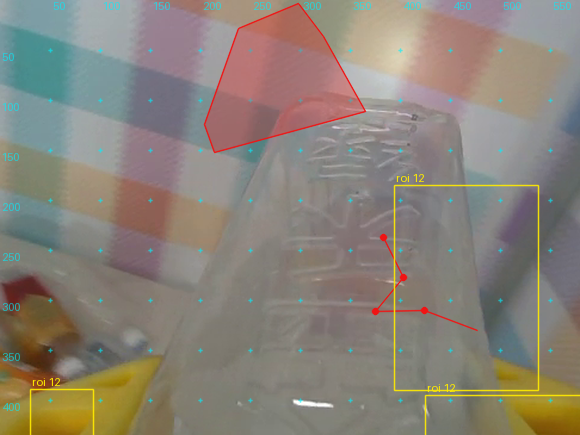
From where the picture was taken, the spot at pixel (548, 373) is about 57.8 cm away.
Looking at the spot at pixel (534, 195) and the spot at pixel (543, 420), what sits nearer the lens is the spot at pixel (543, 420).
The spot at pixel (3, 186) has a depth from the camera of 74.3 cm.
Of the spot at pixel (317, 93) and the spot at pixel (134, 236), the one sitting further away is the spot at pixel (134, 236).
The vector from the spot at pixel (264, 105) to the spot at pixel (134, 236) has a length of 31.0 cm.
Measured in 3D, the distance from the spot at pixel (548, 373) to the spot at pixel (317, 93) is 45.7 cm.
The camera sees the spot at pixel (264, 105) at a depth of 63.2 cm.
